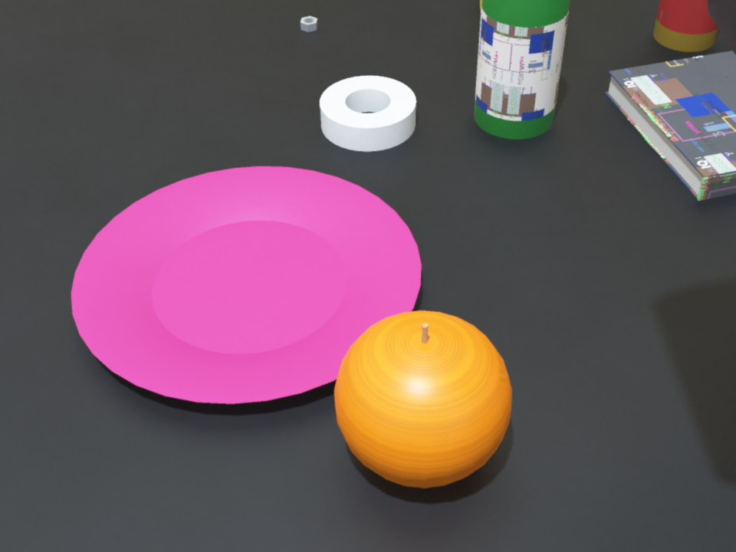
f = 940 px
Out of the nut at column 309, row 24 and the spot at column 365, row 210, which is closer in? the spot at column 365, row 210
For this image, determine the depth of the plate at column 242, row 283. 53.9cm
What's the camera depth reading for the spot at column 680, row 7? 71.0cm
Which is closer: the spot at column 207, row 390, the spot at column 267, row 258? the spot at column 207, row 390
